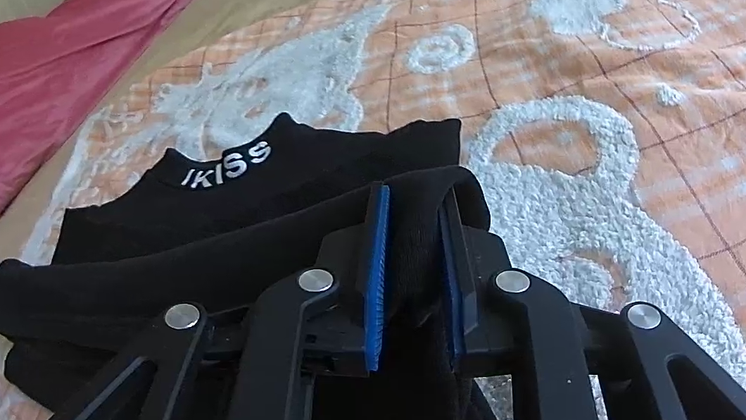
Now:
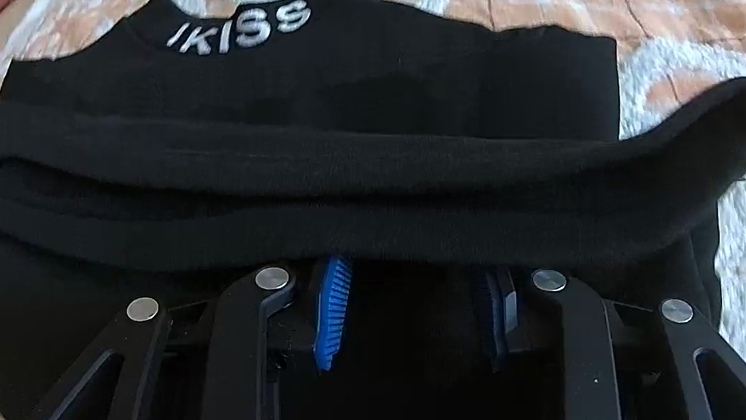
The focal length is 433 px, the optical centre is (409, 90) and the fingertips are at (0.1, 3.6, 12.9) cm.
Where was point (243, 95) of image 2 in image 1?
[233, 210]
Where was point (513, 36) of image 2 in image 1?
[392, 135]
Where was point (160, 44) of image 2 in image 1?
[177, 185]
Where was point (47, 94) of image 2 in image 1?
[101, 233]
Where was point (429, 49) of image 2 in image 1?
[341, 157]
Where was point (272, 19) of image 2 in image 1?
[246, 156]
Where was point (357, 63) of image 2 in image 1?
[298, 176]
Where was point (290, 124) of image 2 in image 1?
[261, 220]
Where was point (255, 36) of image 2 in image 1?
[237, 170]
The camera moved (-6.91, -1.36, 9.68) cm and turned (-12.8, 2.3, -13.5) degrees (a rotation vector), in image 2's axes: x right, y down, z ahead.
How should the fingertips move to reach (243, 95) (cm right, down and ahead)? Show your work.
Match in image 1: (233, 210)
Lens distortion: too large to triangulate
Depth by eye ≈ 19.2 cm
Right of the camera ≈ -7.8 cm
Down from the camera ≈ 0.2 cm
Offset = (right, down, depth) - fingertips = (-7.8, 0.2, 19.2) - (0.1, 3.6, 12.9) = (-7.9, -3.4, 6.3) cm
Would closing now pinch that exact spot? no
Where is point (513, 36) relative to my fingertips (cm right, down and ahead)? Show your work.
Match in image 1: (392, 135)
Lens distortion: small
With the camera's turn undone = (392, 135) rotated by (12.8, -2.3, 13.5) degrees = (376, 31)
Disparity in x = 376 - 513 = -137 px
Pixels from centre = 376 - 409 = -33 px
Depth = (focal length × move right - pixels from centre × move ahead) / disparity = (433 × (-6.91) - (-33) × 9.68) / (-137) = (-2992.03 - (-319.44)) / (-137) = -2672.59 / (-137) = 19.5 cm
Right of the camera = (x - centre x) × depth / focal length = (513 - 409) × 19.5 / 433 = 4.7 cm
Down from the camera = (y - centre y) × depth / focal length = (36 - 90) × 19.5 / 433 = -2.4 cm
Offset = (right, down, depth) - fingertips = (4.7, -2.4, 19.5) - (0.1, 3.6, 12.9) = (4.6, -6.0, 6.6) cm
Would closing now pinch that exact spot? no
